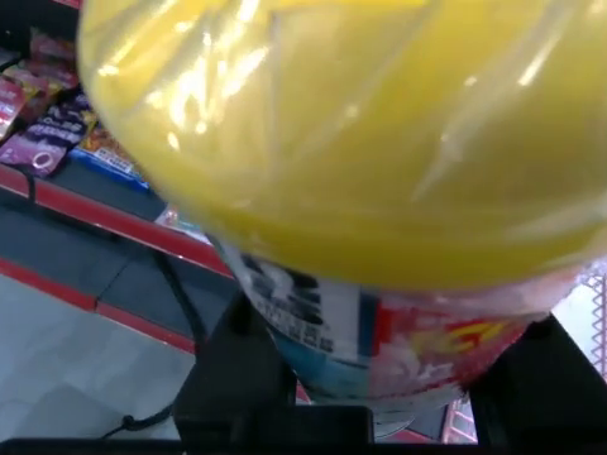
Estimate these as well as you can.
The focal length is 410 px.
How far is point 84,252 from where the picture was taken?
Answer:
That's 1.135 m.
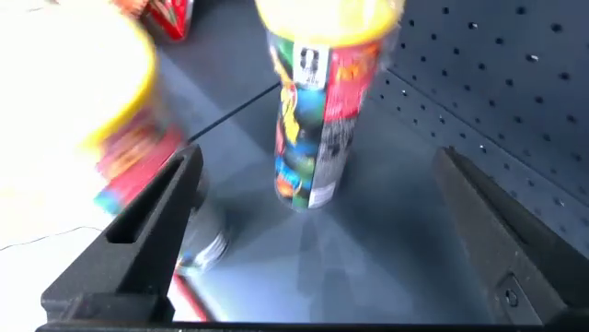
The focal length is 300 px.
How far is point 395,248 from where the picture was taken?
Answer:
That's 0.292 m.
